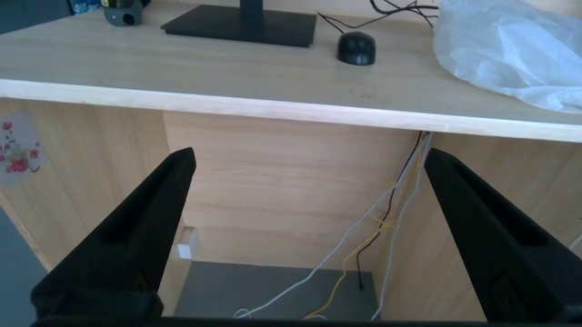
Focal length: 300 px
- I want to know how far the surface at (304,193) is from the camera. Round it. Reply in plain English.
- The camera is 96cm from the surface at (304,193).
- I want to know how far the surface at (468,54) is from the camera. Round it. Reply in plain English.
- The camera is 35cm from the surface at (468,54).
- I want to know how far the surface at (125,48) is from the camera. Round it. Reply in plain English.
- The camera is 38cm from the surface at (125,48).
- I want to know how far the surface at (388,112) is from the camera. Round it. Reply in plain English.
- The camera is 28cm from the surface at (388,112).
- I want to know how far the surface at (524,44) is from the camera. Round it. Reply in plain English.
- The camera is 31cm from the surface at (524,44).
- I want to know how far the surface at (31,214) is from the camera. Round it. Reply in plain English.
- The camera is 43cm from the surface at (31,214).
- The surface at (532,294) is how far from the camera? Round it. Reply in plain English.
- Maybe 7cm.
